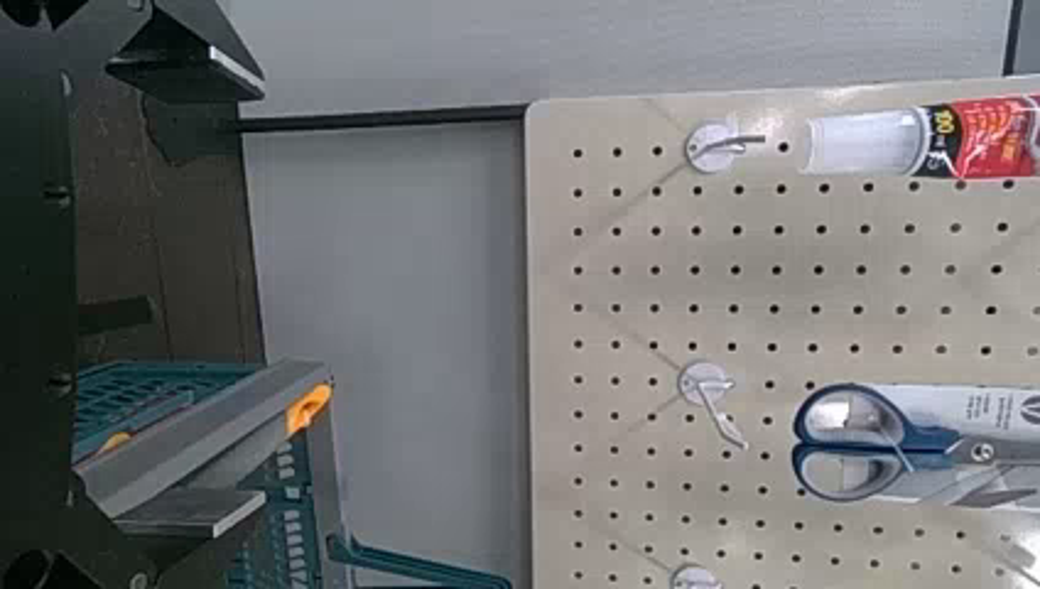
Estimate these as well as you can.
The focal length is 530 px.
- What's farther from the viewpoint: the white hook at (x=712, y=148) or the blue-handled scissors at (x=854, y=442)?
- the white hook
